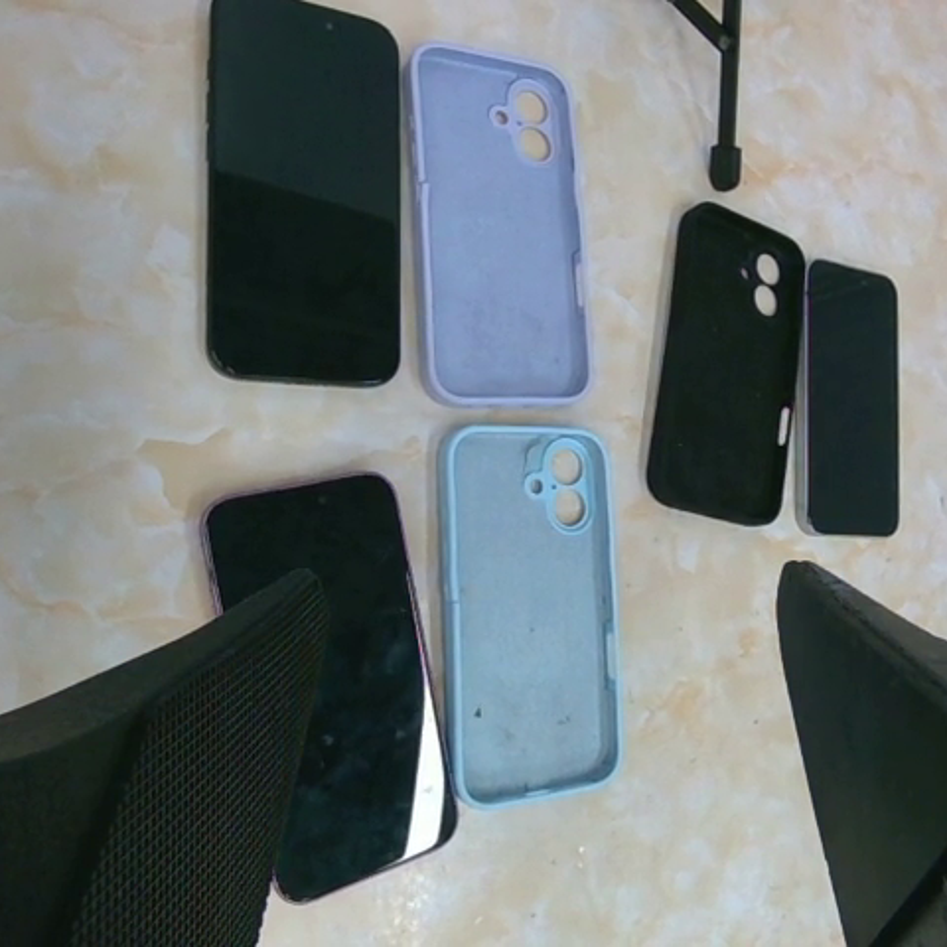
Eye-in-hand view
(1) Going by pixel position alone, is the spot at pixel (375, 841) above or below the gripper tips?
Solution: Below
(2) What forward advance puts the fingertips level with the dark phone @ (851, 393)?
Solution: Roughly 24.5 cm
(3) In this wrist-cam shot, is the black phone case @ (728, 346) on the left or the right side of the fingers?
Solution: Right
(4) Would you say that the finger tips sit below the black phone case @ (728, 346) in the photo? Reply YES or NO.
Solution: YES
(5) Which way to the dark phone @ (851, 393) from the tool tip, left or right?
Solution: Right
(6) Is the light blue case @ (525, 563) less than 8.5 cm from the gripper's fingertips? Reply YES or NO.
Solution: NO
